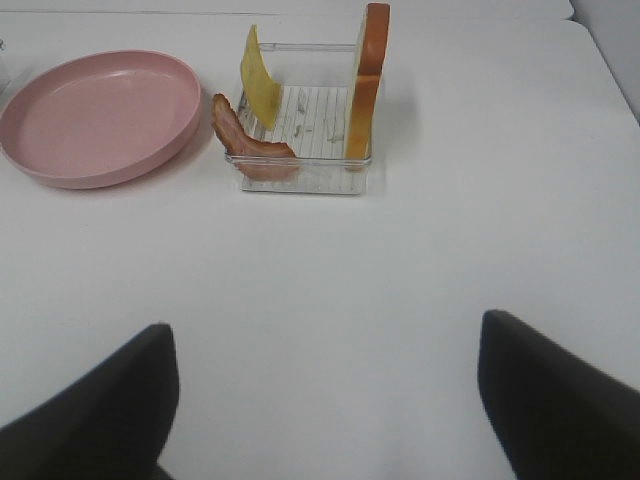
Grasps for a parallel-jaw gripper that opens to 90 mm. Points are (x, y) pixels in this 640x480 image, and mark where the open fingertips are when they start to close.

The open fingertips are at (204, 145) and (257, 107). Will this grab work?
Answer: No

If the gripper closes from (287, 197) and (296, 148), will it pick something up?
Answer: Yes

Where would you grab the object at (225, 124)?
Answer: [[269, 198], [300, 148]]

